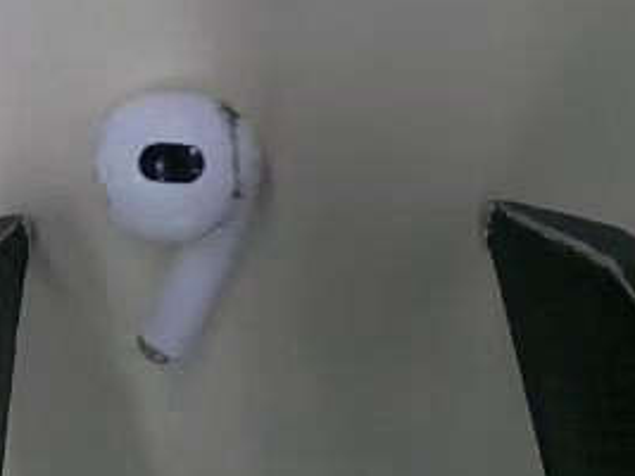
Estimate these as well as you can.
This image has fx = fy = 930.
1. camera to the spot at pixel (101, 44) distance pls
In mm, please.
102
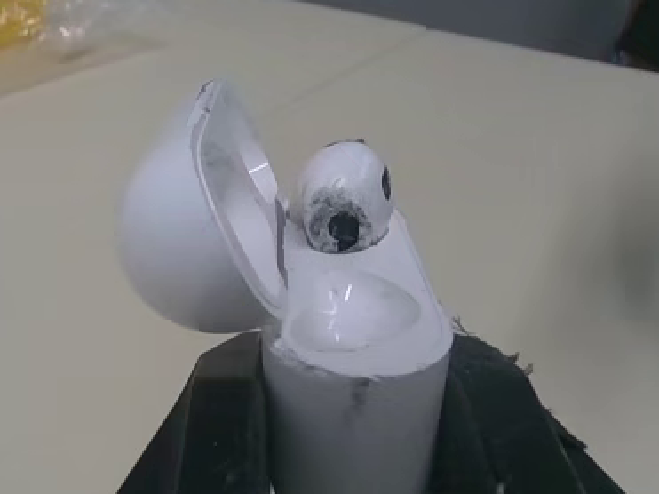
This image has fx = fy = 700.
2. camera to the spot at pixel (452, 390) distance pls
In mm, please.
72
